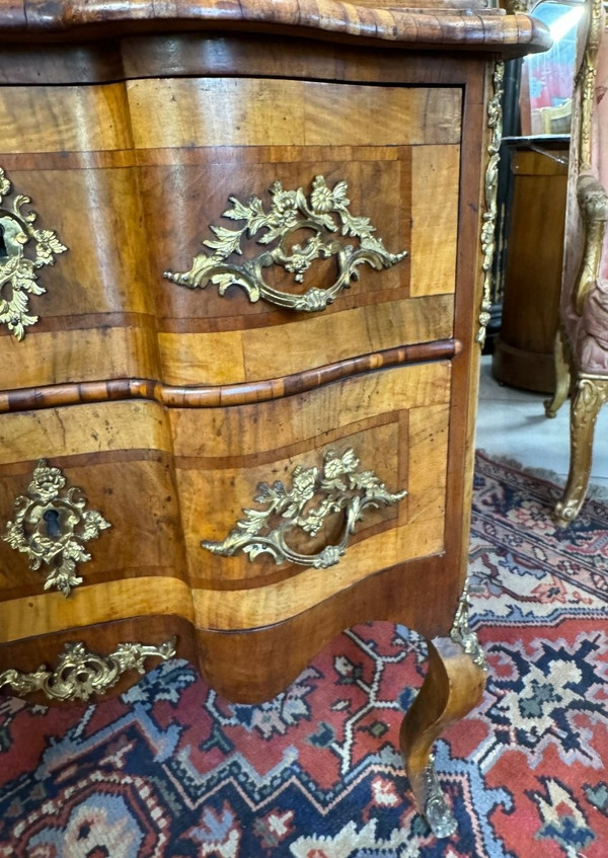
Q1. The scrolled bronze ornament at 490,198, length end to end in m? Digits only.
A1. 0.235

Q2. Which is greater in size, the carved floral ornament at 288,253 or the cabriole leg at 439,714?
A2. cabriole leg

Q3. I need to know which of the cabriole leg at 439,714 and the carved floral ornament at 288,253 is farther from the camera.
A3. cabriole leg

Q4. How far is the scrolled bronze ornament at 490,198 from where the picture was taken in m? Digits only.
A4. 0.756

